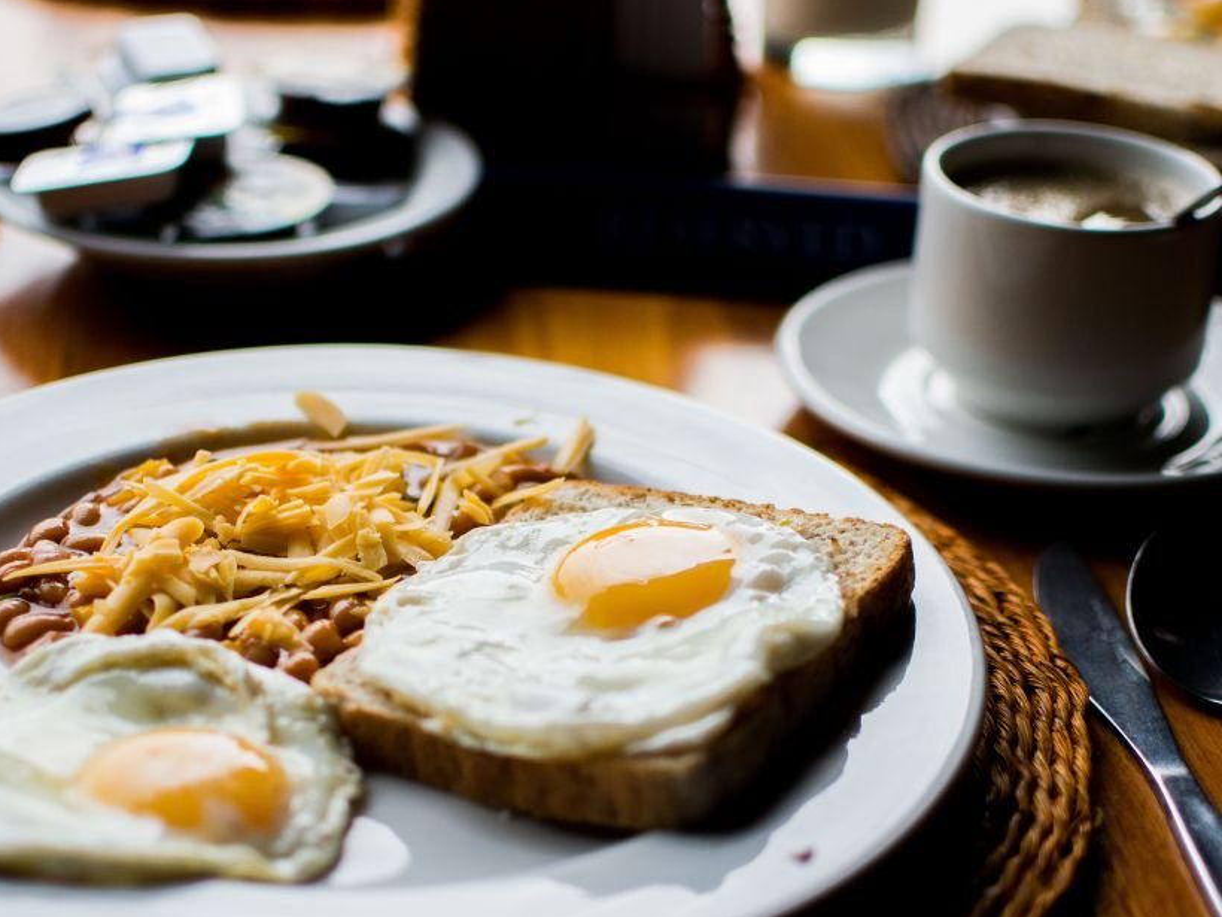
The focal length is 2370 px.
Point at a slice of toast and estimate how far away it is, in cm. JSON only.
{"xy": [669, 768], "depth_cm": 45.7}
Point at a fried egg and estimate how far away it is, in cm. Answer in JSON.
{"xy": [602, 626], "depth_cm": 49.9}
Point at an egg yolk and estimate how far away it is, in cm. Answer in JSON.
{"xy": [191, 782], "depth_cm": 45.5}
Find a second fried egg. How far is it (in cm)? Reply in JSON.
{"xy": [127, 765], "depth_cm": 45.9}
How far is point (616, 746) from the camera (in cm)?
46.2
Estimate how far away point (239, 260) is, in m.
0.68
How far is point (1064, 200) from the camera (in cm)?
64.4
